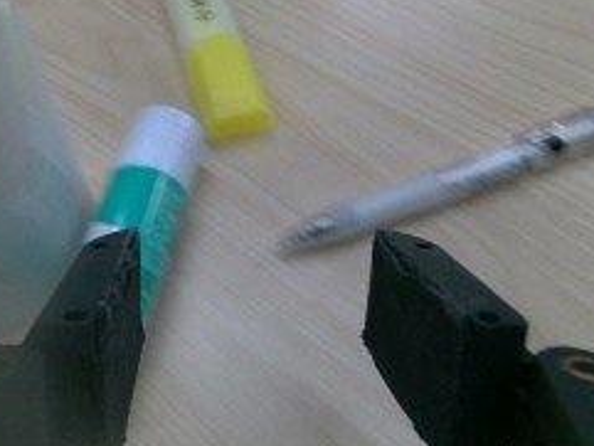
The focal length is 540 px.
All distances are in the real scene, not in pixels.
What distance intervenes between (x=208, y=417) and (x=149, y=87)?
0.133m

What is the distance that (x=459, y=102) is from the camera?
21.1 cm

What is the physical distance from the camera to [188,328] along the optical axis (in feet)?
0.506

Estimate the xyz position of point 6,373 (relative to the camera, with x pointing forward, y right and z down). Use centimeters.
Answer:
(6.0, -3.5, 1.8)

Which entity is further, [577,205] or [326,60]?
[326,60]

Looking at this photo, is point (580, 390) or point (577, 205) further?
point (577, 205)

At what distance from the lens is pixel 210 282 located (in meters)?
0.163

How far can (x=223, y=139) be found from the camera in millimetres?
195

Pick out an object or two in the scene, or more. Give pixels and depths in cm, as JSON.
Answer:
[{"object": "glue stick", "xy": [149, 208], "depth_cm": 14.9}]

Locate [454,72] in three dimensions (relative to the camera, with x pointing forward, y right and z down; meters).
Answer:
(0.221, 0.059, -0.058)

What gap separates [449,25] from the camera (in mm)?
237

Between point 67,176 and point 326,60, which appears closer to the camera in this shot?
point 67,176

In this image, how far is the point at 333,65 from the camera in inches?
8.70

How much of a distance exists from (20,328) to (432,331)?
0.125 meters

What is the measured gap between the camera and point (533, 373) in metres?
0.074

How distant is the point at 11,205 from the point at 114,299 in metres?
0.065

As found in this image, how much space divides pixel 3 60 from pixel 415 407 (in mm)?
104

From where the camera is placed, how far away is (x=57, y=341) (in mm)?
66
